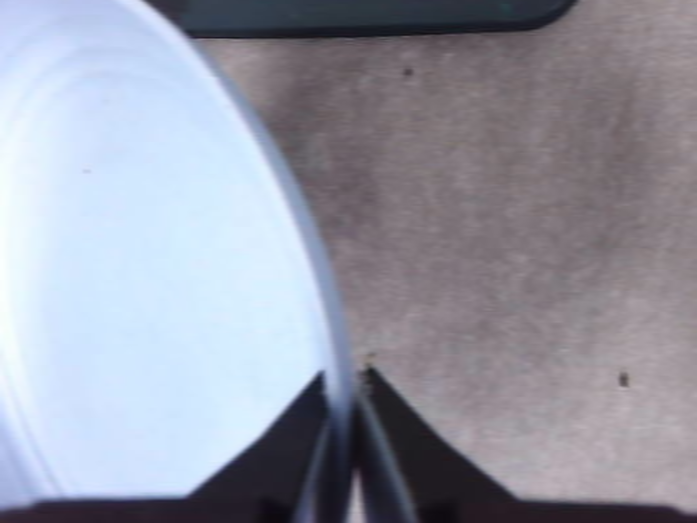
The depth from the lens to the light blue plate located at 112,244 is 19 centimetres.
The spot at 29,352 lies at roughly 22 centimetres from the camera.
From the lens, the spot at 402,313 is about 28 centimetres away.
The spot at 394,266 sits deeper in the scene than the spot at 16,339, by 6 centimetres.
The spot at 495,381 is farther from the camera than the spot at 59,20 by 10 centimetres.
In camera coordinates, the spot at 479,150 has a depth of 27 centimetres.
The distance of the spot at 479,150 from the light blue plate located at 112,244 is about 16 centimetres.
